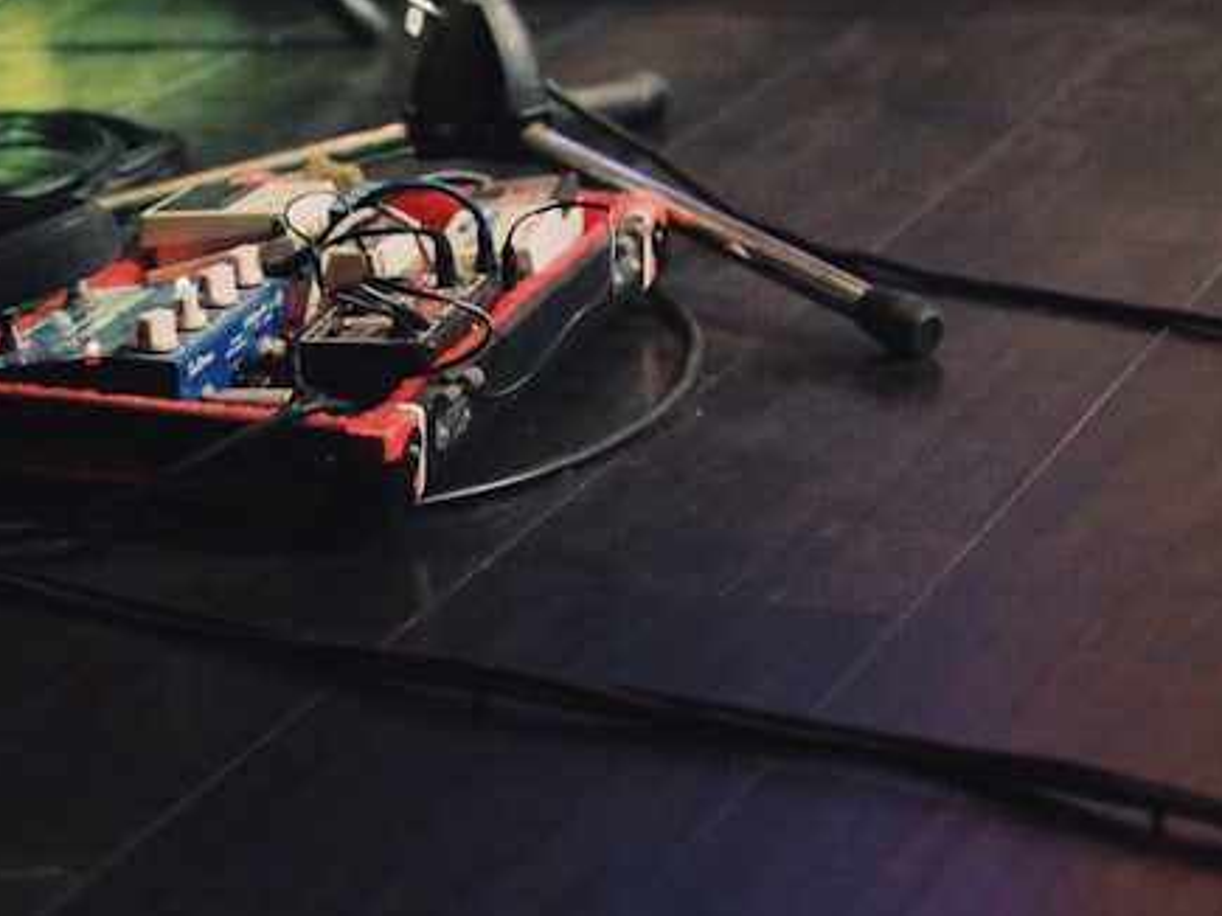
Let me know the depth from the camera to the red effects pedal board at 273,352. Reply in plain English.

7.4 ft.

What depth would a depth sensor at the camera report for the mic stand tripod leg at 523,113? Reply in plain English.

Looks like 8.4 ft.

